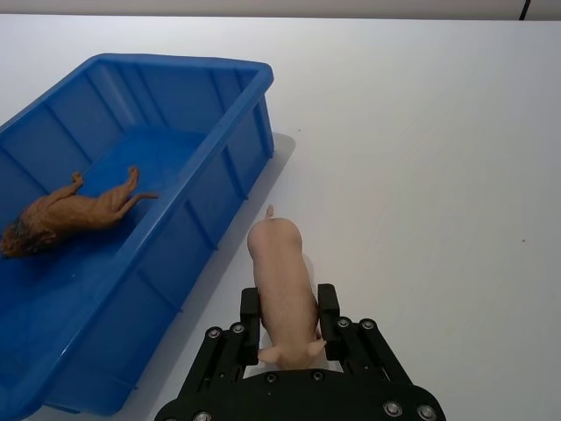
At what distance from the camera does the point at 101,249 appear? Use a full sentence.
The camera depth at the point at 101,249 is 0.251 metres.
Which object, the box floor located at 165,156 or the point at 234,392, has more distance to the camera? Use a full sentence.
Between the box floor located at 165,156 and the point at 234,392, the object deeper in the scene is the box floor located at 165,156.
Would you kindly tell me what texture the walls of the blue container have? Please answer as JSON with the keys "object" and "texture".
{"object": "blue container", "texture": "vertical ribs"}
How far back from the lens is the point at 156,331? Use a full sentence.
The point at 156,331 sits 0.195 metres from the camera.
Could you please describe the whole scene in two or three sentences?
A black gripper is positioned around a pink toy pig on a white surface. To the left is a blue plastic bin with a brown toy animal, darker around its head, lying on its side inside.
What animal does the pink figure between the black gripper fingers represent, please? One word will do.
Pig
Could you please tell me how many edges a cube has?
Twelve edges
